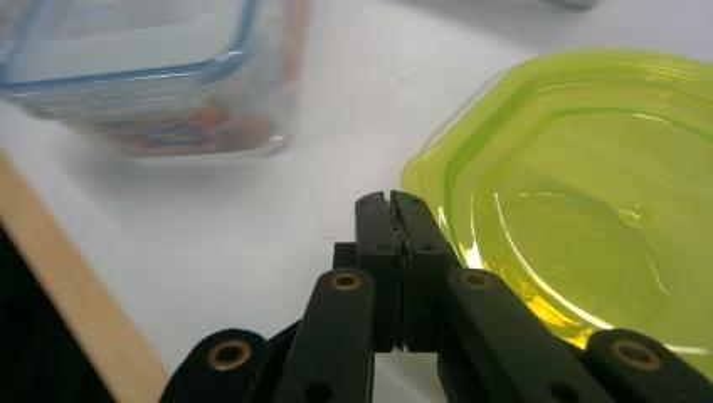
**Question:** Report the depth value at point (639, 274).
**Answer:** 12.8 cm

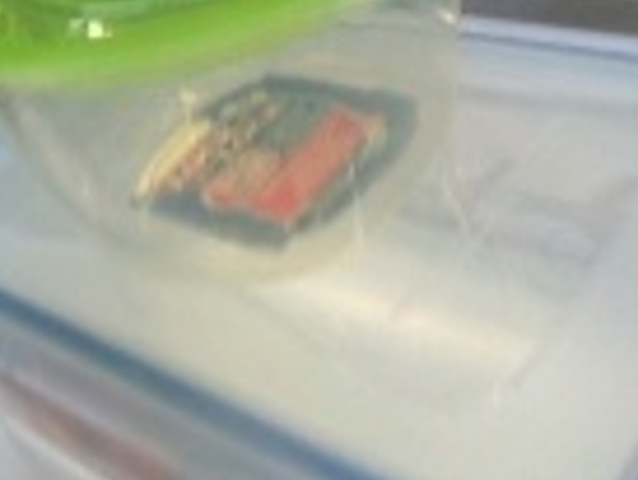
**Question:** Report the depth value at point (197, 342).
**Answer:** 17.9 cm

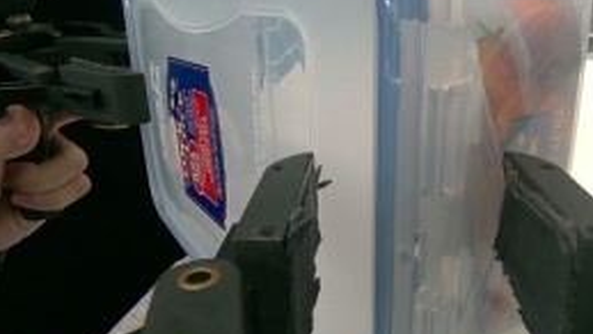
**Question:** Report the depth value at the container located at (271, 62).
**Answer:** 14.8 cm

